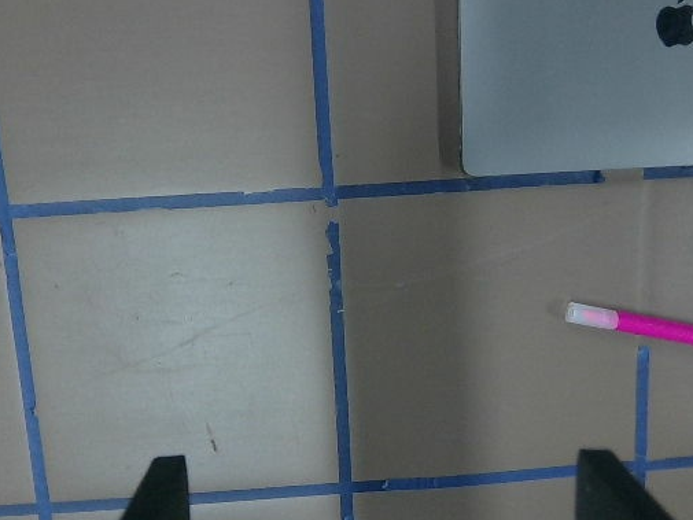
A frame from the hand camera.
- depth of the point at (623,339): 50.8 cm.
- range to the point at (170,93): 45.2 cm.
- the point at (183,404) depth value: 50.0 cm.
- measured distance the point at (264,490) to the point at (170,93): 31.8 cm.
